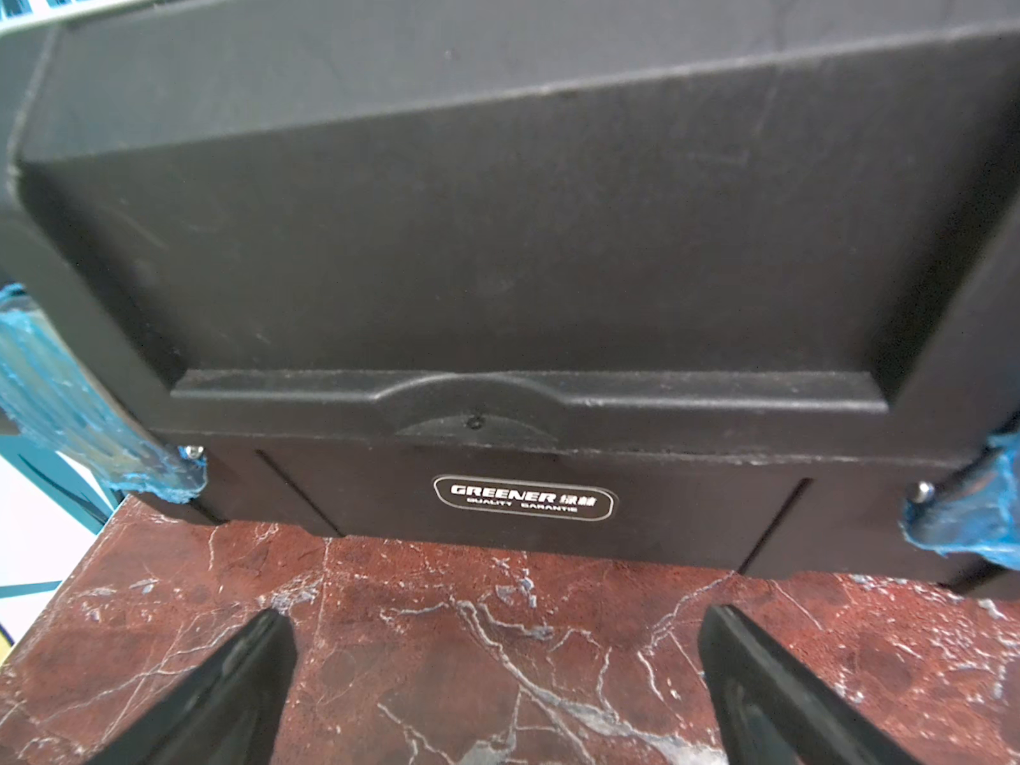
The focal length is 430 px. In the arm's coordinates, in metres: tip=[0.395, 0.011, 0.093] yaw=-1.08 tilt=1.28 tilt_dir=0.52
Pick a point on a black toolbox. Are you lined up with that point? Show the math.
Black toolbox: pixel (481, 232)
Where the gripper would land if it went straight down: (521, 710)
Offset right in the image ~ 0.006 m, ignoring height (the point only appears left of the landing spot because of the viewpoint)
Offset up in the image ~ 0.040 m
Image right, in the arm's axes = (cos(yaw), sin(yaw)) = (cos(-1.08), sin(-1.08)) = (0.471, -0.882)
Image up, in the arm's axes = (-sin(yaw), cos(yaw)) = (0.882, 0.471)
Move = offset right * image right + offset up * image up = 0.006 * (0.471, -0.882) + 0.040 * (0.882, 0.471) = (0.038, 0.014) m
Goal = tip + move = (0.395, 0.011) + (0.038, 0.014) = (0.433, 0.025) m
Length of the move = sqrt(0.038**2 + 0.014**2) = 0.040 m
Lined up (within 0.02 m)? 0.040 >= 0.02, so no
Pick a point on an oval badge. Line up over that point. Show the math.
Oval badge: pixel (524, 496)
Where the gripper would land if it went straight down: (521, 710)
Offset right in the image ~ 0.009 m
Offset up in the image ~ 0.044 m
Image right, in the arm's axes = (cos(yaw), sin(yaw)) = (cos(-1.08), sin(-1.08)) = (0.471, -0.882)
Image up, in the arm's axes = (-sin(yaw), cos(yaw)) = (0.882, 0.471)
Move = offset right * image right + offset up * image up = 0.009 * (0.471, -0.882) + 0.044 * (0.882, 0.471) = (0.043, 0.013) m
Goal = tip + move = (0.395, 0.011) + (0.043, 0.013) = (0.438, 0.024) m
Length of the move = sqrt(0.043**2 + 0.013**2) = 0.045 m
Lined up before moving (within 0.02 m)? 0.045 >= 0.02, so no
